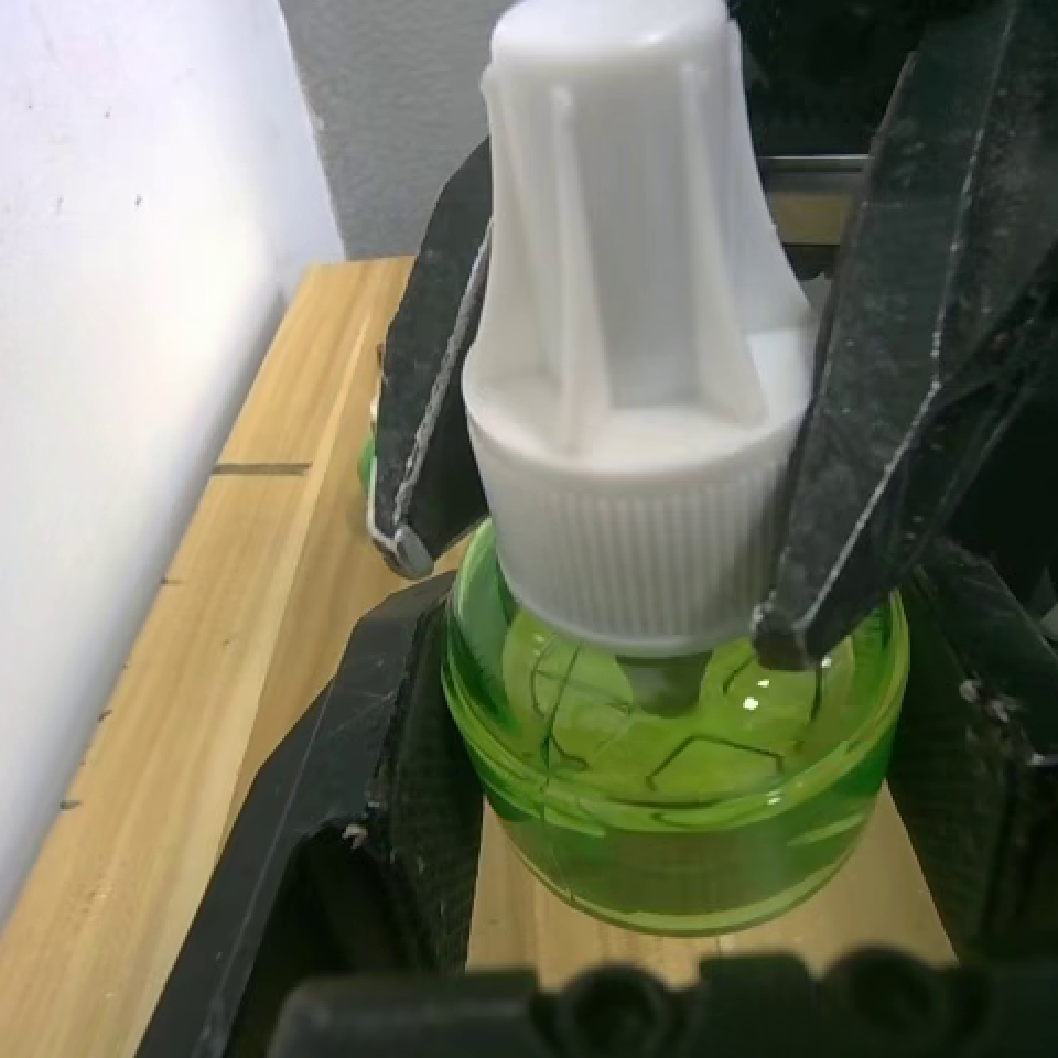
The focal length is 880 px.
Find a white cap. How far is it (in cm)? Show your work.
Location: (640, 364)
Edges: (479, 327), (812, 327)
Size in pixels = 812 − 479 = 333 px
Actual size ≈ 2.3 cm
Distance from the camera = focal length × actual size / size in pixels = 880 × 2.3 / 333 = 6.1 cm
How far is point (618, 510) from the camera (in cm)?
5.7
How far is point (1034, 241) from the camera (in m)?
0.06
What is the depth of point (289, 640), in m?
0.31
